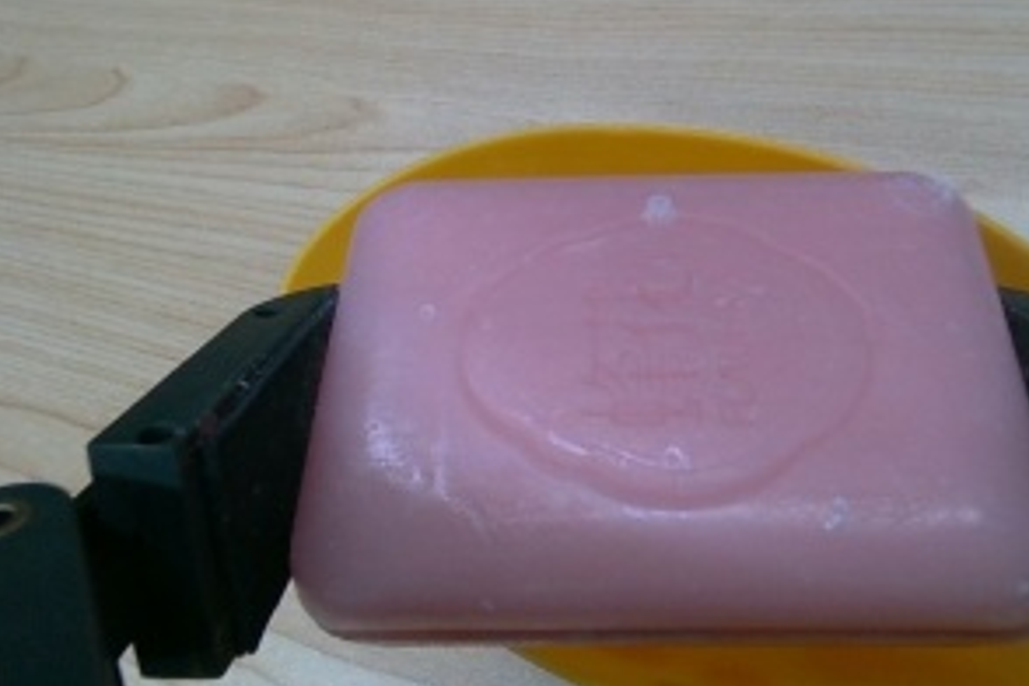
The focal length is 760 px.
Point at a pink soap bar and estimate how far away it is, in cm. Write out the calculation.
Location: (673, 435)
Endpoints: (320, 407), (1027, 407)
Apparent size = 1027 − 320 = 707 px
Real size ≈ 7.3 cm
Depth = focal length × real size / apparent size = 760 × 7.3 / 707 = 7.8 cm
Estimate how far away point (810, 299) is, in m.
0.079
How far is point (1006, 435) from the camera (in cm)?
7.4
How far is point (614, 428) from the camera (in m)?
0.074
